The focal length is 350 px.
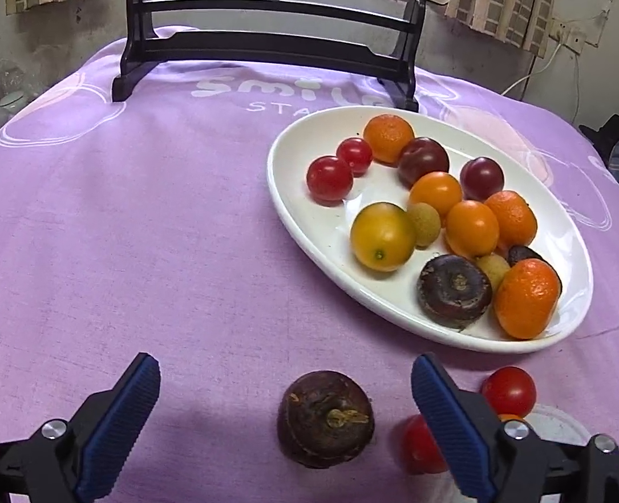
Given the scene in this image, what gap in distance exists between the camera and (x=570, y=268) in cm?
21.5

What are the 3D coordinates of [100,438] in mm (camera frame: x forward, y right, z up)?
(65, -50, -45)

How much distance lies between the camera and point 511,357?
7.15 inches

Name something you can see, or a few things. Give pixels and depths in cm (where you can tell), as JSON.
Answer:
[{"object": "dark brown fruit", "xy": [326, 418], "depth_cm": 12.9}, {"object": "round painted screen", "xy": [267, 44], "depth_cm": 38.0}, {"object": "white plate", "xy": [302, 209]}]

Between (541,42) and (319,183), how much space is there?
100.7 centimetres

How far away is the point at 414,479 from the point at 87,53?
4.202 ft

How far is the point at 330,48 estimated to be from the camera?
387 mm

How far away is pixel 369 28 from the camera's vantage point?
88.6 centimetres

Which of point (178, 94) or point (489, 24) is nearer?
point (178, 94)

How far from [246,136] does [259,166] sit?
4.7cm

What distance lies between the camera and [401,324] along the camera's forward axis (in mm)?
153

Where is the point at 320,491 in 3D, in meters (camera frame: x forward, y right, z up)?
(0.122, 0.007, -0.100)

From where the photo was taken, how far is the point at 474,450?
2.69 inches

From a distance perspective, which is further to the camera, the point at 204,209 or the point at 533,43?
the point at 533,43

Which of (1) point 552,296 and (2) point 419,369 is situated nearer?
(2) point 419,369

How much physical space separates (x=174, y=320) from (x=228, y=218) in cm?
7.9

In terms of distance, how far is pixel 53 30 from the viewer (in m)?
0.749

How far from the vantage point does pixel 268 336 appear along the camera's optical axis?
16.9cm
